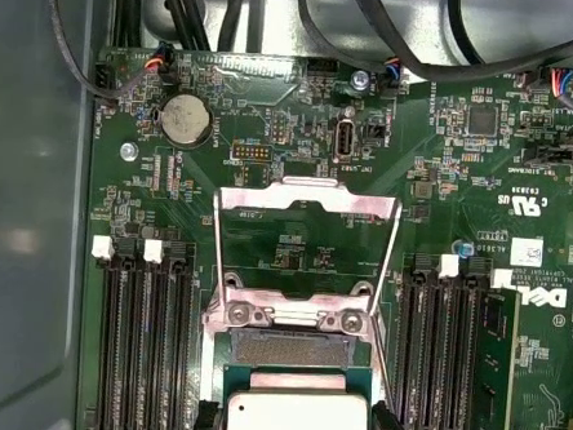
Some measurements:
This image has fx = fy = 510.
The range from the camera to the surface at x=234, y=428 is 14cm.
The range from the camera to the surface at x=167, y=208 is 22cm.
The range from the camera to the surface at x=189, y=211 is 22cm.
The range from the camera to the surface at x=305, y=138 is 22cm.
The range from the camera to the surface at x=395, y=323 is 21cm.
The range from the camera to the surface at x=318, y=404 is 15cm.
